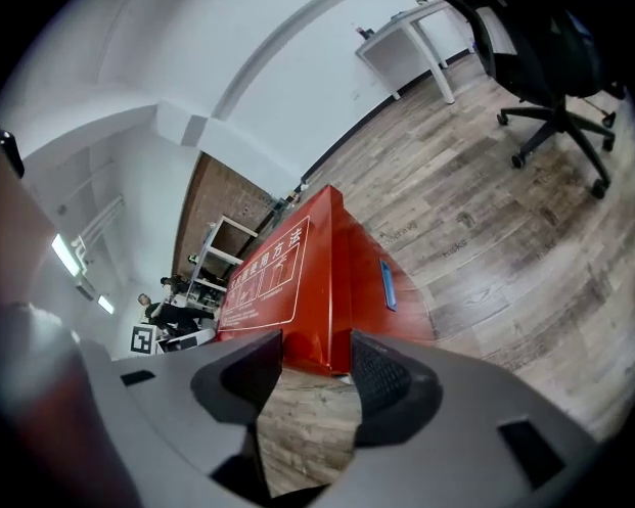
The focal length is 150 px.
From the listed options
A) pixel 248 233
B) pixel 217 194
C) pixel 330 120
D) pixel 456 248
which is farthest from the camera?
pixel 248 233

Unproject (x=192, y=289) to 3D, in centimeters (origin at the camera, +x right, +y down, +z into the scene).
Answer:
(-267.6, 76.6, 273.2)

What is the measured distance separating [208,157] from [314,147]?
1.46m

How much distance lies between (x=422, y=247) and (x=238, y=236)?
9.472 feet

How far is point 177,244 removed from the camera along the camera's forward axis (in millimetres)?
2628

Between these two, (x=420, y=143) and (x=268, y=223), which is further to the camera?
(x=268, y=223)

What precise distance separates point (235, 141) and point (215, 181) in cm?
76.9

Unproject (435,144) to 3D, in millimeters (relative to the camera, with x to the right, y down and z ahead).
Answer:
(720, -670, 697)

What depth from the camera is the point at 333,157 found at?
173.4 cm

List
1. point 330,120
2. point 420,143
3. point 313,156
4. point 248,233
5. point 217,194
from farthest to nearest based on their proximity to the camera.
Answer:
point 248,233, point 217,194, point 313,156, point 330,120, point 420,143

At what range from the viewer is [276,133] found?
1573 mm

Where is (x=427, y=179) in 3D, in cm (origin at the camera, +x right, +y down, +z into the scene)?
(57.8, -39.1, 66.6)

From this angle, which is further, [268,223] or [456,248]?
[268,223]

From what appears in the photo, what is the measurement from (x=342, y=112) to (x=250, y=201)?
178.5 cm

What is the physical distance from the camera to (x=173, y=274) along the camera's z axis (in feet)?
10.87

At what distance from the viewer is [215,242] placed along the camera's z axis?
2737 mm

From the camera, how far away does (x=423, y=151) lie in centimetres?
74.7

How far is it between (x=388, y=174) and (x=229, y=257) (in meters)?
2.16

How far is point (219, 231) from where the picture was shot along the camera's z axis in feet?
8.39

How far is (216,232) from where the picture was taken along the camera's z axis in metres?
2.10

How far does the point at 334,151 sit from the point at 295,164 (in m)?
0.55

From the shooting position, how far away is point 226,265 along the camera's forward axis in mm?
3297
